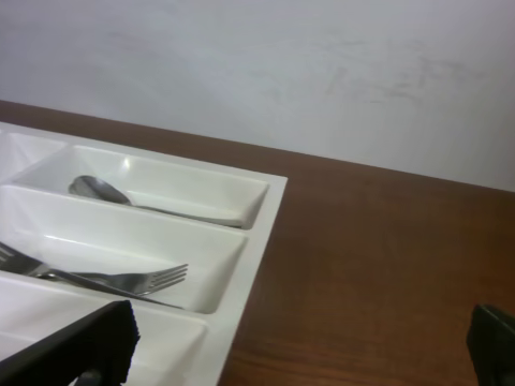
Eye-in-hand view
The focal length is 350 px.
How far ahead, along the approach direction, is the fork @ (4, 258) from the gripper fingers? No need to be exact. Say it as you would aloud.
one hundred seventy-three millimetres

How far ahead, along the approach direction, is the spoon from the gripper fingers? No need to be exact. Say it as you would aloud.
two hundred ninety-four millimetres

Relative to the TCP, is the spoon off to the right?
no

